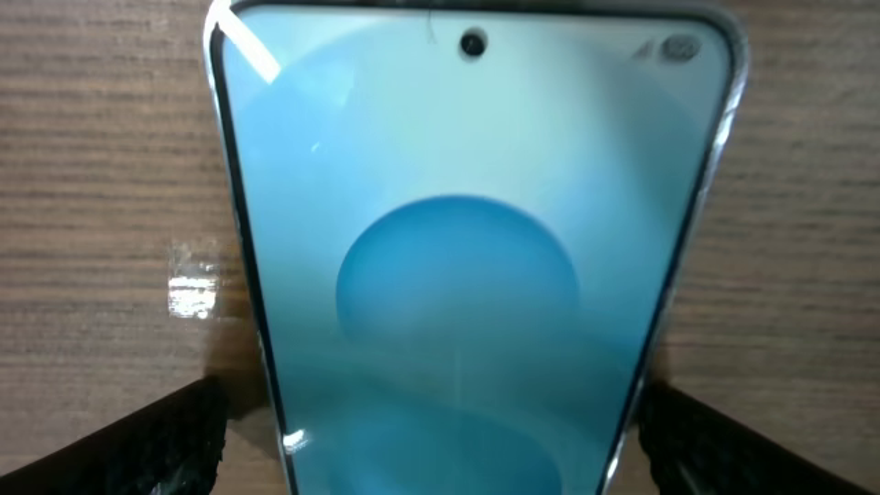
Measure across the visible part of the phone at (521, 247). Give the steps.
Actual size ≈ 7.2 cm
Edge pixels: (244, 247), (684, 247)
Size in the image = 684 - 244 = 440 px
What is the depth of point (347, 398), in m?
0.087
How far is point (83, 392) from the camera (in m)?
0.096
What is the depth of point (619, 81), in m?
0.060
